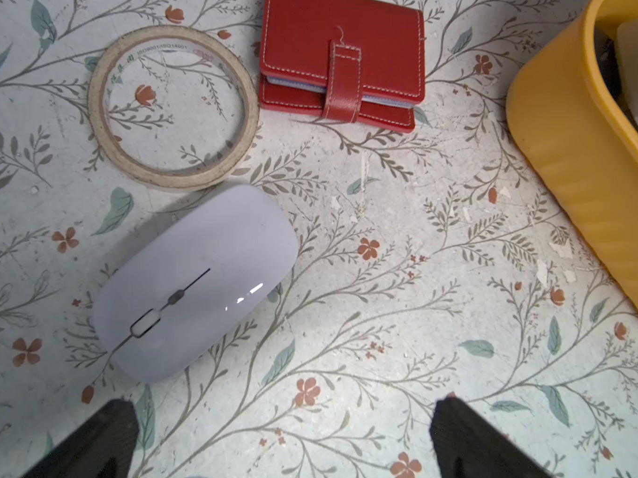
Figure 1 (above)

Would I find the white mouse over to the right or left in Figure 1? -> Left
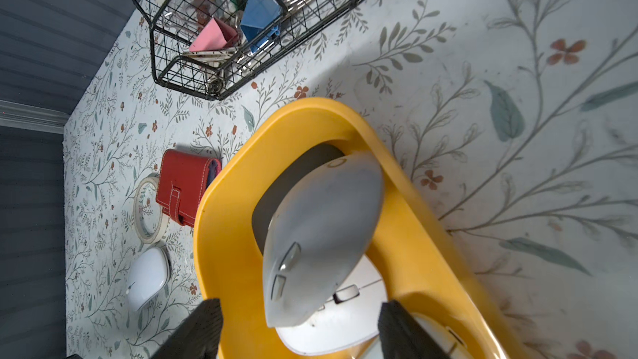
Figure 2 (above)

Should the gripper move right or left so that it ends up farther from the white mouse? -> Right
